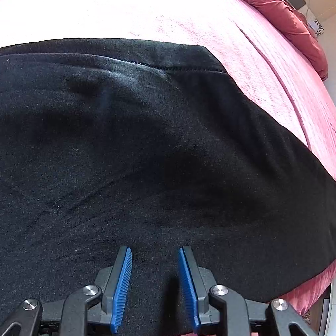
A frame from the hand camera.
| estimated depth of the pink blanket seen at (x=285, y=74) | 40.1 centimeters |
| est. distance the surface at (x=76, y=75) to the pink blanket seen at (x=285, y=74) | 47.4 centimeters |
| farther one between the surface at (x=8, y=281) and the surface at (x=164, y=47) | The surface at (x=164, y=47) |
